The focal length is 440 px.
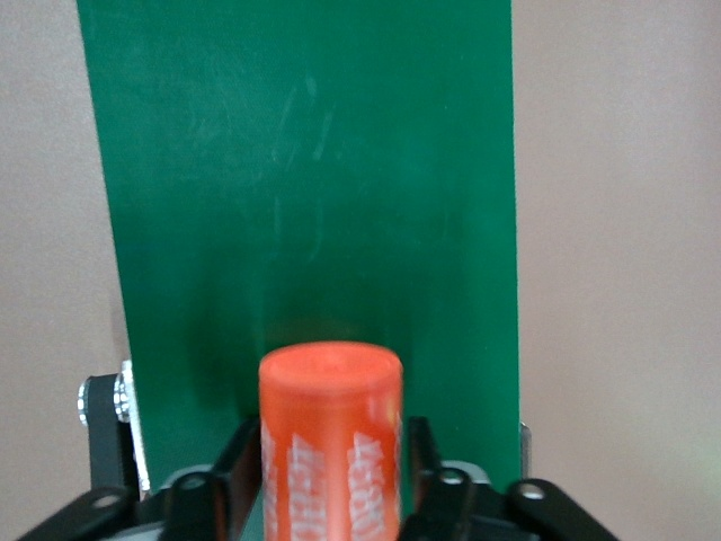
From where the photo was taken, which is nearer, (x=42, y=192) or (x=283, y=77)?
(x=283, y=77)

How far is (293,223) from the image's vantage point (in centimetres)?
15.2

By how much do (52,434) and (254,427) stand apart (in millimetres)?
123

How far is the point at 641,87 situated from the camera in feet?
0.910

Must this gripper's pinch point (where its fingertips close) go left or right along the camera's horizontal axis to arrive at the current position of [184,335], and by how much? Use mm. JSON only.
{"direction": "left", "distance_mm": 51}

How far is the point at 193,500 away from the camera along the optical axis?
0.106 meters

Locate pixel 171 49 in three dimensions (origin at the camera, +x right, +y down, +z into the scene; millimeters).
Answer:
(-60, -71, 136)

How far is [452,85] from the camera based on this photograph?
0.162 meters

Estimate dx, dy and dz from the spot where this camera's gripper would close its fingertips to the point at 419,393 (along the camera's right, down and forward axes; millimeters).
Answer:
(33, -15, 10)

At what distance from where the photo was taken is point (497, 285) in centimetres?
17.7

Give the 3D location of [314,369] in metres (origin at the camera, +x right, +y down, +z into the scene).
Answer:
(-0.015, 0.028, 0.131)

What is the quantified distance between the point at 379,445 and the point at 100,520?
0.232 feet

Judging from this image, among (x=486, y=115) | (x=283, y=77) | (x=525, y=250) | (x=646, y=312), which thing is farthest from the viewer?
(x=646, y=312)

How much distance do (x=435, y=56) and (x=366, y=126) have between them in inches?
1.47

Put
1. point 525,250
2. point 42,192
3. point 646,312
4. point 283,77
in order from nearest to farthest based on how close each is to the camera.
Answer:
point 283,77, point 42,192, point 525,250, point 646,312

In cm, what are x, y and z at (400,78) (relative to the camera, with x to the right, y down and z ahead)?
(1.3, -7.1, 15.7)

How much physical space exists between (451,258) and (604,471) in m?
0.236

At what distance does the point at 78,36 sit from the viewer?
190mm

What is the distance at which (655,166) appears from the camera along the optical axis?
0.941ft

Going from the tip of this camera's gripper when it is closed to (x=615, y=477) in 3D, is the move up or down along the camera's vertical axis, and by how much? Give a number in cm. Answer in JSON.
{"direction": "down", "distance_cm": 8.0}

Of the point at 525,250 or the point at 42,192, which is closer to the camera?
the point at 42,192

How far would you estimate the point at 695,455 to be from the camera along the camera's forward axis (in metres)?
0.326

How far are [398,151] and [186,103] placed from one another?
0.241 feet

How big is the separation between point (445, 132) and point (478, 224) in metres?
0.038

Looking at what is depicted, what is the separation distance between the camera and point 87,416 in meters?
0.171

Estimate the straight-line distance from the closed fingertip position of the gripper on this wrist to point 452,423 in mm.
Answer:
49
